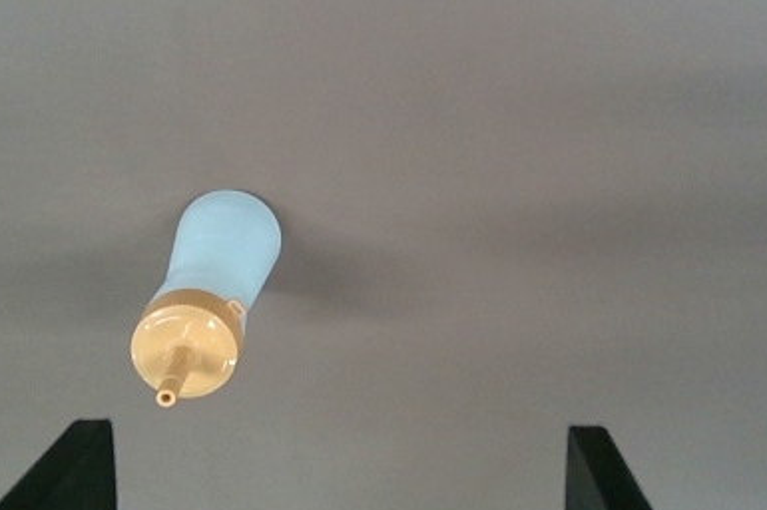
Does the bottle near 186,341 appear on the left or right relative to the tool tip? left
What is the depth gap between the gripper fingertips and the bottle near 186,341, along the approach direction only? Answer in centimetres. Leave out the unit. 21.1
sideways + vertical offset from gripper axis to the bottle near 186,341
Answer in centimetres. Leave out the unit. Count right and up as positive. (-9.1, -5.4)
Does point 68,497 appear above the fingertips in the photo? no
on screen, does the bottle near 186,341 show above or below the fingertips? above
